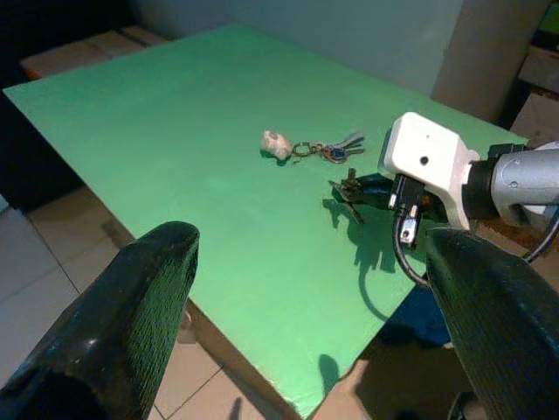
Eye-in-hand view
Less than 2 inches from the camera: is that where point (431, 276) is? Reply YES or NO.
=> NO.
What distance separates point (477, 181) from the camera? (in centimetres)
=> 25.5 centimetres from the camera.
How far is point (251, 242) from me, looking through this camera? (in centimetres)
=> I'd say 34.9 centimetres.
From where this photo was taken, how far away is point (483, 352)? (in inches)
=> About 2.9 inches.
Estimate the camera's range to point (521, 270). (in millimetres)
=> Maybe 71 millimetres.
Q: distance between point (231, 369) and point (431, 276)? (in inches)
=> My estimate is 31.2 inches.
